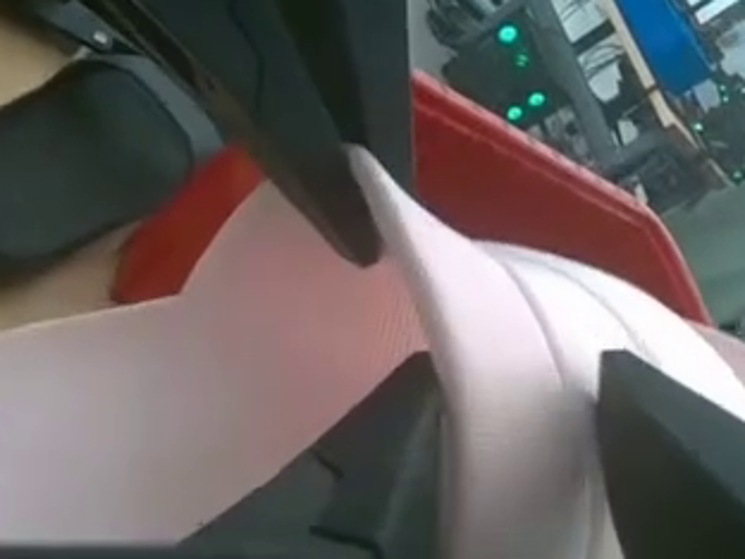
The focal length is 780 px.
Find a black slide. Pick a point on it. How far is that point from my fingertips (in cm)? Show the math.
Where the fingertips would meet: pixel (502, 397), depth ≈ 10.9 cm
Black slide: pixel (10, 192), depth ≈ 40.7 cm
Ahead = object depth - fingertip depth = 40.7 - 10.9 = 29.8 cm
Right of the fingertips ≈ -23.0 cm
Down from the fingertips ≈ -5.7 cm
Distance = √(ahead² + right² + down²) = √(29.8² + (-23.0)² + (-5.7)²) = 38.1 cm
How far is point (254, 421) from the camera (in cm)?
11.9
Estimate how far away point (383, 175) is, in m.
0.116
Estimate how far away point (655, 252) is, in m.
0.682
